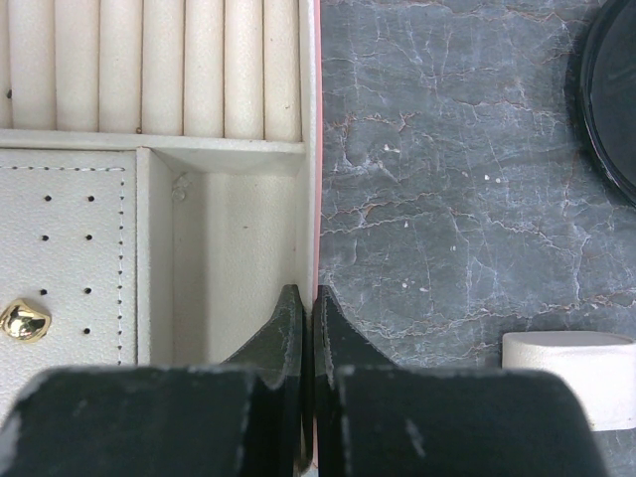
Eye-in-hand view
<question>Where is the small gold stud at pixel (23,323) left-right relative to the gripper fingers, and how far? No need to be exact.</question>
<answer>The TCP must translate sideways to align with the small gold stud at pixel (23,323), by 8 cm left.</answer>
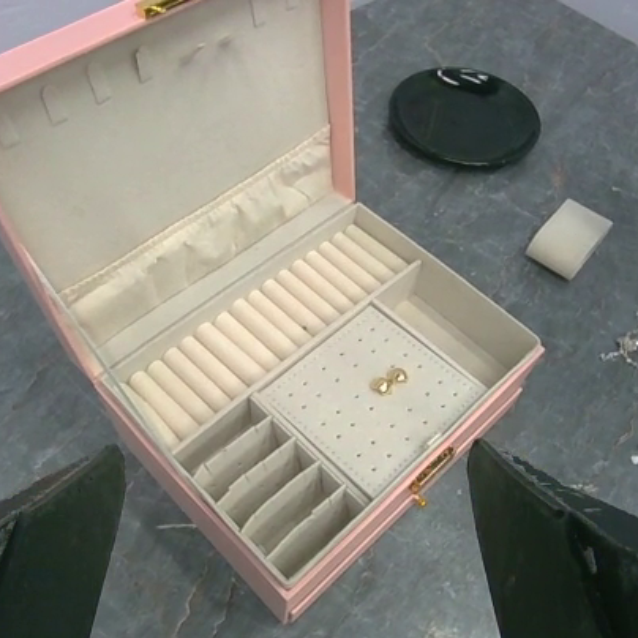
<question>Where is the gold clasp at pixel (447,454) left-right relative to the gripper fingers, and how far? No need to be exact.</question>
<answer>The TCP must translate sideways to align with the gold clasp at pixel (447,454), by 9 cm right.</answer>
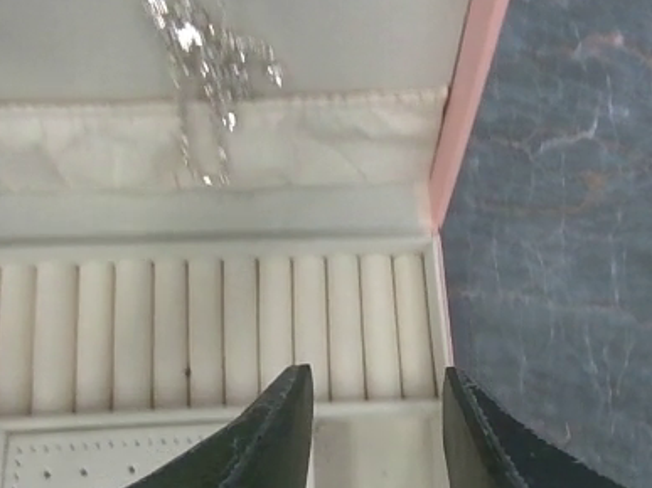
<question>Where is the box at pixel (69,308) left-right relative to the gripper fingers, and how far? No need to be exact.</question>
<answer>The TCP must translate sideways to align with the box at pixel (69,308), by 12 cm left.</answer>
